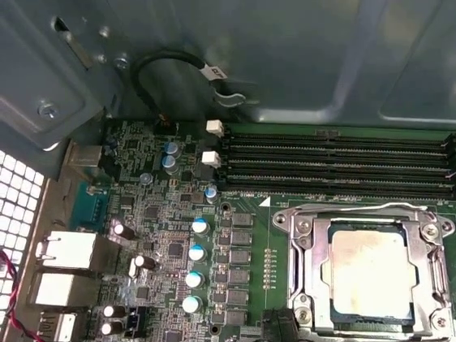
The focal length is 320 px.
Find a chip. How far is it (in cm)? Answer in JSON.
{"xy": [237, 296], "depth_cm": 16.4}
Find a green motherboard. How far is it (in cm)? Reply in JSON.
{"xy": [161, 209], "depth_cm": 18.8}
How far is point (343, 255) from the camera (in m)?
0.170
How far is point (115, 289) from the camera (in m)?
0.173
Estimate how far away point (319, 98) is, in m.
0.186
